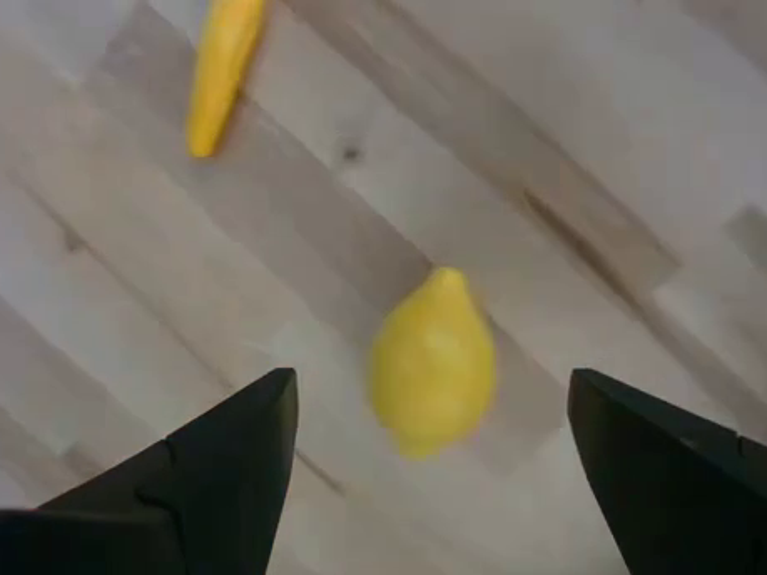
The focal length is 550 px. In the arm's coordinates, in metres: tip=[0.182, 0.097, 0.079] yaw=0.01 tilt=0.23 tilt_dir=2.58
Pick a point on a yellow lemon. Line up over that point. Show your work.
Yellow lemon: at (433, 363)
Where the gripper would land: (472, 305)
Gap right in the picture ≈ -0.011 m
Gap up in the picture ≈ -0.017 m
Picture right, in the arm's axes = (cos(yaw), sin(yaw)) = (cos(0.01), sin(0.01)) = (1.000, 0.010)
Picture up, in the arm's axes = (-sin(yaw), cos(yaw)) = (-0.010, 1.000)
Move = gap right × picture right + gap up × picture up = -0.011 × (1.000, 0.010) + (-0.017) × (-0.010, 1.000) = (-0.011, -0.017) m
Target = tip + move = (0.182, 0.097) + (-0.011, -0.017) = (0.171, 0.080) m
Distance to move = √((-0.011)² + (-0.017)²) = 0.02025 m
Lined up already (within 0.02 m)? 0.02025 ≥ 0.02, so no
